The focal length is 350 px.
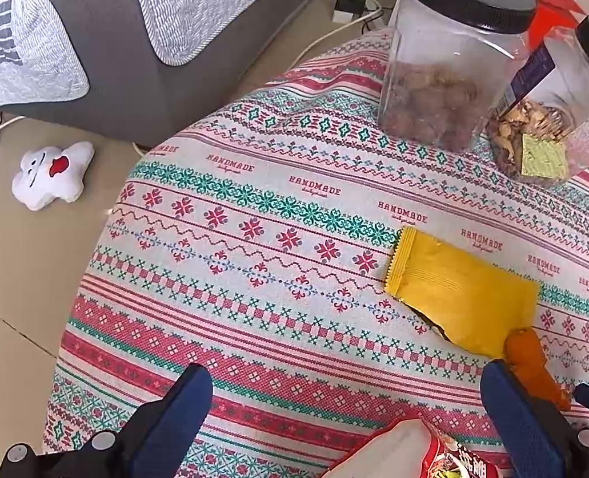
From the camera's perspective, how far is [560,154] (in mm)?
240

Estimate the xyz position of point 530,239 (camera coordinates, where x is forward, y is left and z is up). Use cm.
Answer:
(26.3, -20.8, 0.3)

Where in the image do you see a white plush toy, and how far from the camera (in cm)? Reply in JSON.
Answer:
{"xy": [51, 174], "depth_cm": 49.8}

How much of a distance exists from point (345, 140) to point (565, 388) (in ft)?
0.971

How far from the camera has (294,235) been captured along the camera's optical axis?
0.838 ft

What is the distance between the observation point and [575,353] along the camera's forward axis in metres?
0.227

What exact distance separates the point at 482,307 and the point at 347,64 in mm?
277

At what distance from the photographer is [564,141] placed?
22.1cm

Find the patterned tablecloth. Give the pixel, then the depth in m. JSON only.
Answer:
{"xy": [263, 214], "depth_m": 0.261}

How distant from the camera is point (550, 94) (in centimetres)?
20.5

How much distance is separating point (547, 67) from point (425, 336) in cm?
23.8

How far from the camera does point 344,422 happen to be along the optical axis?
208 mm

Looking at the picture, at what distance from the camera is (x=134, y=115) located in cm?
46.2

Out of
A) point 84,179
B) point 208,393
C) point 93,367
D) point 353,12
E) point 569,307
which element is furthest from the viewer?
point 353,12

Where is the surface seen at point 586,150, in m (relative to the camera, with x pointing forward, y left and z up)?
(0.216, -0.242, 0.084)

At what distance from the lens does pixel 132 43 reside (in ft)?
1.051

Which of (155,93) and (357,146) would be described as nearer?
(357,146)

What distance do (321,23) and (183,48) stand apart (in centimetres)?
50.1
